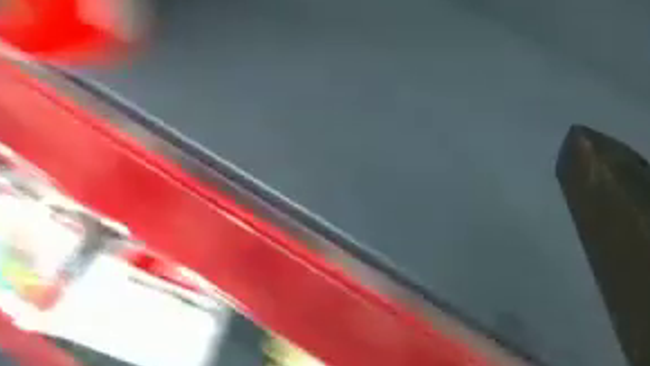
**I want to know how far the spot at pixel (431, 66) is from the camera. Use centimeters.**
about 31 centimeters

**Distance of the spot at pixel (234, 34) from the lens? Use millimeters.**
about 298 millimeters

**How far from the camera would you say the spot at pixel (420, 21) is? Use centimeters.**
about 33 centimeters

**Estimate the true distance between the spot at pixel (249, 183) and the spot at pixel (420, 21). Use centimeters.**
about 12 centimeters

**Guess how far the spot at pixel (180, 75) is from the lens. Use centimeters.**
about 28 centimeters

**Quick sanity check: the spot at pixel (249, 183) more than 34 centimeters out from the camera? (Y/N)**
N

